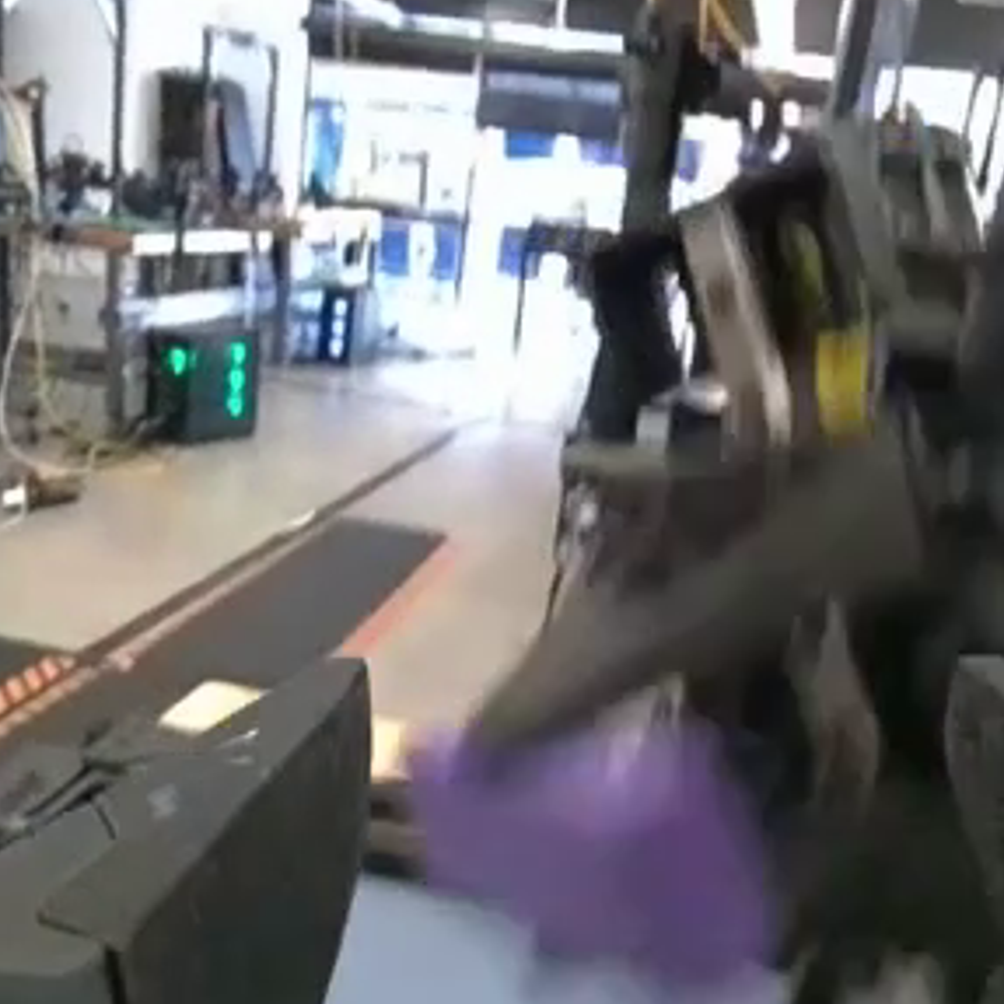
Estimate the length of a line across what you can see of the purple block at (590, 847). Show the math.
Real size ~ 2.9 cm
Endpoints: (582, 736), (599, 956)
Apparent size = sqrt((599 - 582)**2 + (956 - 736)**2) = 221 px
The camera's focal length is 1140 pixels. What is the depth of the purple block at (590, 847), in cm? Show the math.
Distance = focal length * real size / apparent size = 1140 * 2.9 / 221 = 15.0 cm
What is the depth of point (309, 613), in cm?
315.2
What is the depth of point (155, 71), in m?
5.213
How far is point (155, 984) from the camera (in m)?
0.063
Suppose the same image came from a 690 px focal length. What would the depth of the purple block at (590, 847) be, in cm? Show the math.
Distance = focal length * real size / apparent size = 690 * 2.9 / 221 = 9.1 cm
